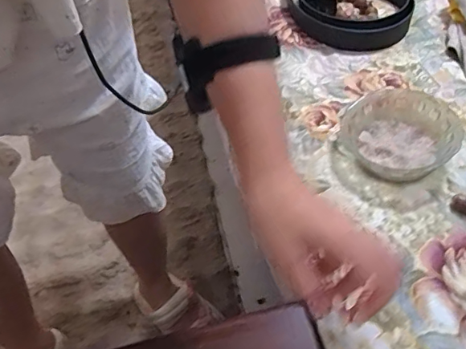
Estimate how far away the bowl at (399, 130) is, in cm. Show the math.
Edges: (336, 135), (463, 135)
Physical size ≈ 14.8 cm
Apparent size = 463 − 336 = 127 px
Focal length ≈ 490 px
Distance from the camera = focal length × physical size ÷ apparent size = 490 × 14.8 ÷ 127 = 57.1 cm
